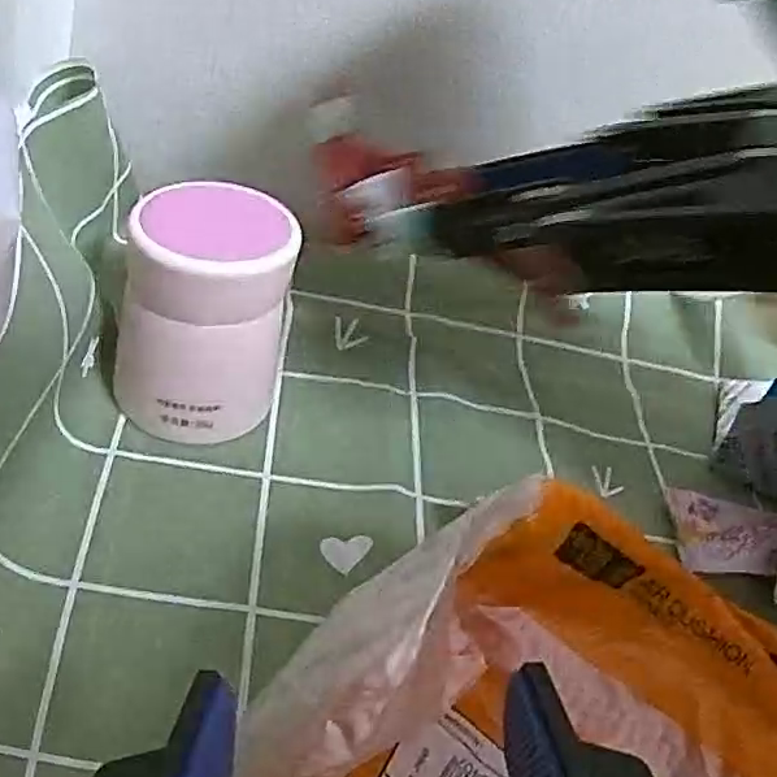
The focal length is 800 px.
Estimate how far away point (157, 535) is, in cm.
21.6
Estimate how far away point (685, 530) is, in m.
0.261
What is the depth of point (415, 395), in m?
0.278
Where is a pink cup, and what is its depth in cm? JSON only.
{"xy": [209, 248], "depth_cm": 20.3}
